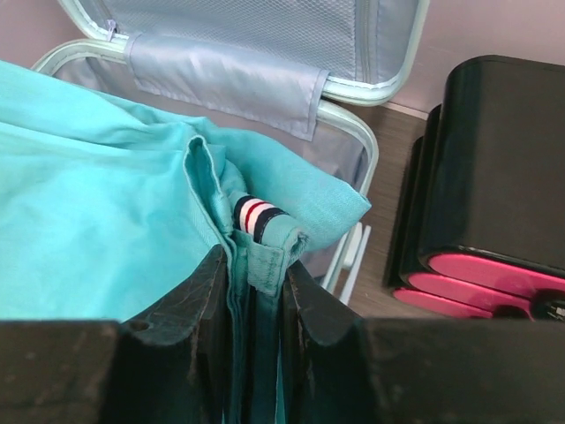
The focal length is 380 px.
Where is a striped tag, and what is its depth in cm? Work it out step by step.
Position in the image: (256, 211)
Edge pixels: (243, 231), (266, 201)
Size in pixels = sqrt((266 - 243)**2 + (231 - 201)**2) = 38 px
Actual size ~ 1.4 cm
Depth = focal length * actual size / size in pixels = 380 * 1.4 / 38 = 14.0 cm
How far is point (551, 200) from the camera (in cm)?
27.8
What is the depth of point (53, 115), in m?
0.202
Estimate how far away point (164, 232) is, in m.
0.200
